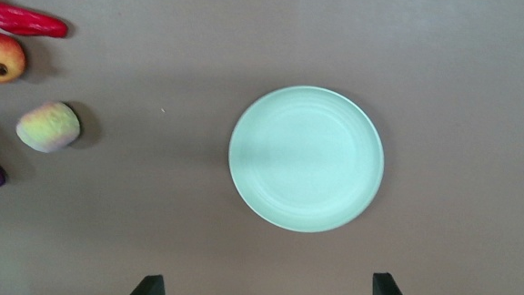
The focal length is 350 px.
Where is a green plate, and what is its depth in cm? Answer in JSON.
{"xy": [307, 150], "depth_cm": 53.3}
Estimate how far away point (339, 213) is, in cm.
54.4
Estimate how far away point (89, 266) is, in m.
0.657
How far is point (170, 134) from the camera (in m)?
0.558
